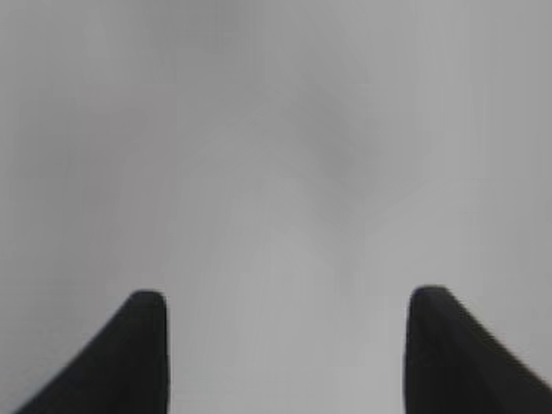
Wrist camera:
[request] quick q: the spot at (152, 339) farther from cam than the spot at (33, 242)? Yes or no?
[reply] No.
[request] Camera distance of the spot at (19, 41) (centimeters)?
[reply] 31.5 cm.
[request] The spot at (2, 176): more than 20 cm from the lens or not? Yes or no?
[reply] Yes.
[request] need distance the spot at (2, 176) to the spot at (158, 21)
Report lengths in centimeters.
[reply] 9.6 cm.
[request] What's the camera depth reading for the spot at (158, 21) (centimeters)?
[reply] 31.3 cm.
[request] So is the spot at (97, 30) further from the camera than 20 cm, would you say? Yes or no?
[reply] Yes.
